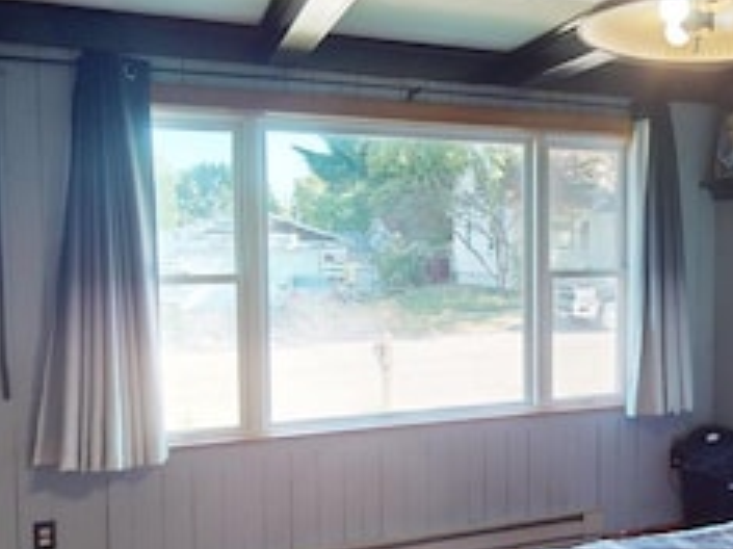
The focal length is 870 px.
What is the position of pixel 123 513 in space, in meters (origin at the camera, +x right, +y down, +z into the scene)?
(-0.90, 0.94, 3.64)

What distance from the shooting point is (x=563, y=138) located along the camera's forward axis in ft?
13.3

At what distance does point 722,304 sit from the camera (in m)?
4.13

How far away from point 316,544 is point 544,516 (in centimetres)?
106

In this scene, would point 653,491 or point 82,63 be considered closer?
point 82,63

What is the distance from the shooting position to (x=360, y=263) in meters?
3.86

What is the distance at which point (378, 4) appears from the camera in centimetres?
312

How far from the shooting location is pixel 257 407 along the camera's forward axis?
12.2ft

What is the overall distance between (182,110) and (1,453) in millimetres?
1450

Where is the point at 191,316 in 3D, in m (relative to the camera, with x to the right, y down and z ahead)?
(-0.66, 0.17, 3.71)

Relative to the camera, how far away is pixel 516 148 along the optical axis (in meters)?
4.01

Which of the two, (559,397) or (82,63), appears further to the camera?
(559,397)

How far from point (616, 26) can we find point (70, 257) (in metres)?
2.37

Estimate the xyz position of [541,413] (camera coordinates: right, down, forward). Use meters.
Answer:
(0.84, 0.66, 4.01)

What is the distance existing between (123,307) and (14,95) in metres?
0.87

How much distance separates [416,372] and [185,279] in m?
1.05

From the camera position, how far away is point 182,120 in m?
3.68

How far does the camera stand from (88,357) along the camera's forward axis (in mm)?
3438

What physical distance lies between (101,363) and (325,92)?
1.36 m

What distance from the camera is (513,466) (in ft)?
13.1
